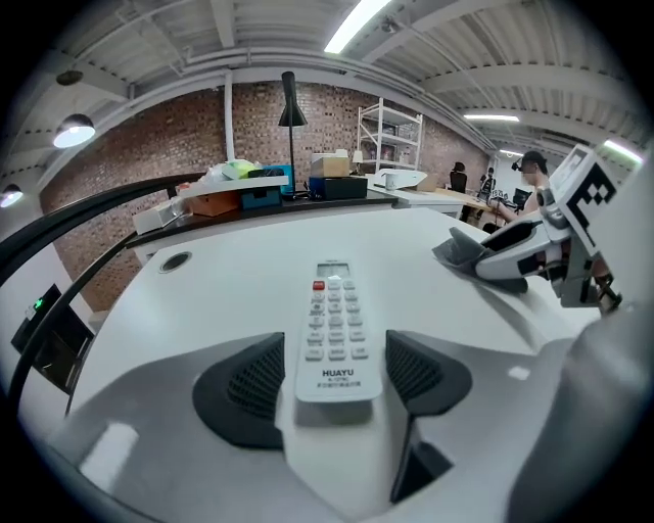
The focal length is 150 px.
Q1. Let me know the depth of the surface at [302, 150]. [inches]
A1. 83.3 in

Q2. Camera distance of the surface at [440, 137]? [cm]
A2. 267.5 cm

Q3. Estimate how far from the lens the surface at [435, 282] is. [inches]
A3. 6.2 in

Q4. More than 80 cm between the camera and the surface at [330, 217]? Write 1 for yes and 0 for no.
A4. 0

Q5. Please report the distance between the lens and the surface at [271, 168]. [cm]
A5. 65.4 cm

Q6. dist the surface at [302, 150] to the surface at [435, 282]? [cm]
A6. 265.6 cm

